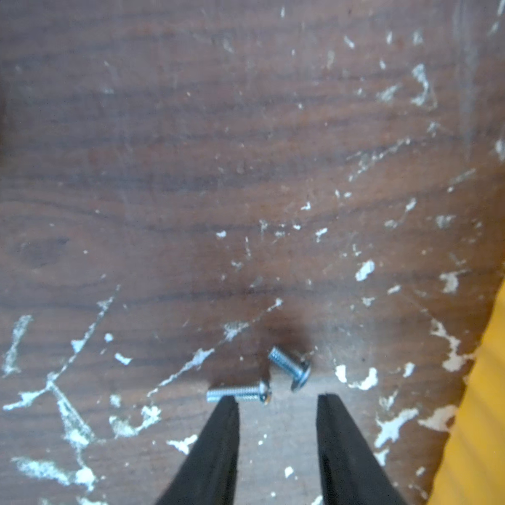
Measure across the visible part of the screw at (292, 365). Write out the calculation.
Real span ≈ 1.4 cm
Opposite edges: (282, 350), (304, 383)
Apparent span = √((304 − 282)² + (383 − 350)²) = 40 px
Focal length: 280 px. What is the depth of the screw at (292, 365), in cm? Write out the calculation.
Distance from the camera = focal length × real span / apparent span = 280 × 1.4 / 40 = 9.8 cm
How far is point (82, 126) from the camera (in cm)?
8.5
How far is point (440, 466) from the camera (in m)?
0.119
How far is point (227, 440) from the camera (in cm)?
7.5
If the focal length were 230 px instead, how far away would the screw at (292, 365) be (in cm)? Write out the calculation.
Distance from the camera = focal length × real span / apparent span = 230 × 1.4 / 40 = 8.1 cm
